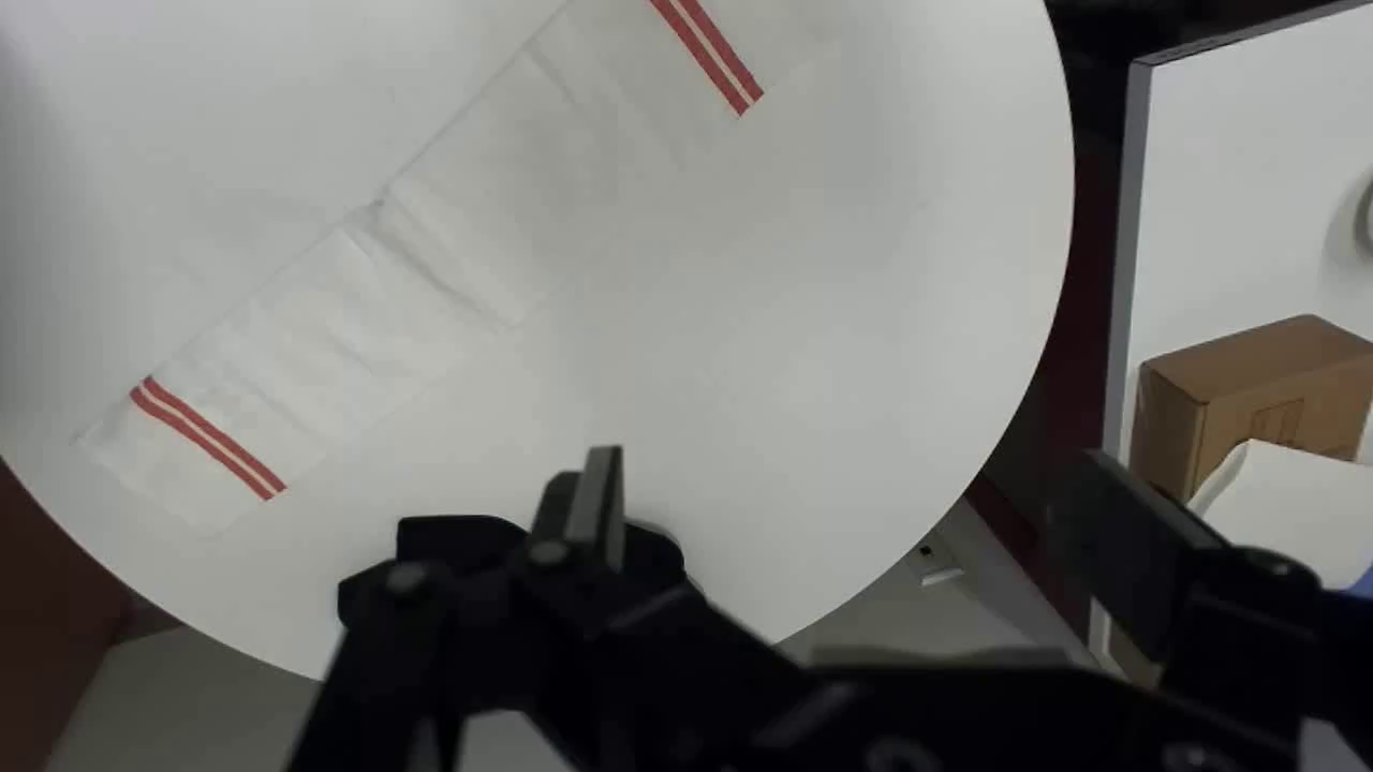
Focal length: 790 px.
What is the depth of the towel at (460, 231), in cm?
58.7
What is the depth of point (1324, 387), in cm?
73.7
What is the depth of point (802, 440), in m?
0.76
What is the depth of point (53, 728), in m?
1.16
